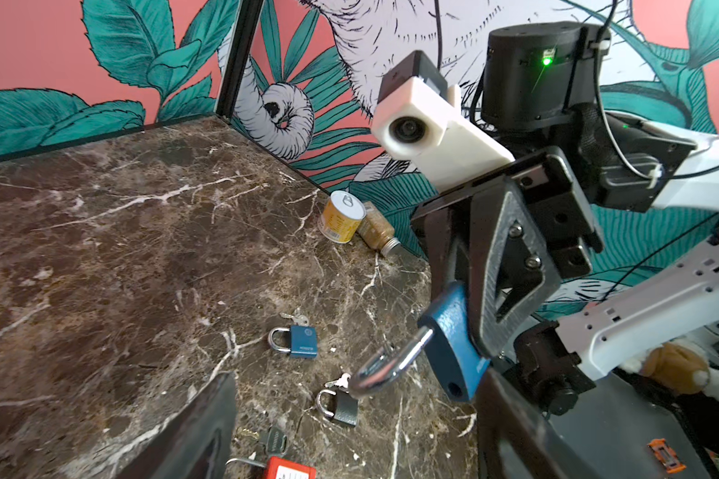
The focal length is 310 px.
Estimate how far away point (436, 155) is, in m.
0.190
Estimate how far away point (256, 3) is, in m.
0.664
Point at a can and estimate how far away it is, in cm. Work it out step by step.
Location: (342, 214)
Endpoints: (327, 237), (353, 196)
Size in pixels = √((353 - 327)² + (237 - 196)²) = 49 px
True size ≈ 9.2 cm
Distance = focal length × true size / size in pixels = 310 × 9.2 / 49 = 58.2 cm
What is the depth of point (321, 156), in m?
0.765
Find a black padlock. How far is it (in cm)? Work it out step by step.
Location: (342, 414)
Endpoints: (315, 398), (357, 412)
Size in pixels = √((357 - 315)² + (412 - 398)²) = 44 px
True size ≈ 5.1 cm
Distance = focal length × true size / size in pixels = 310 × 5.1 / 44 = 35.9 cm
